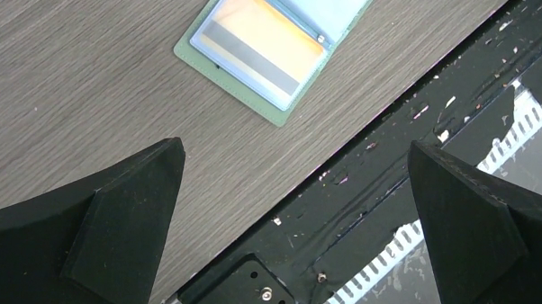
**gripper to the card holder at <268, 30>: go left or go right? Tell me briefly.**
Left, no doubt.

**how far ahead along the gripper direction is the card holder at <268, 30>
In centimetres, please. Tell me briefly.**
15.4cm in the pointing direction.

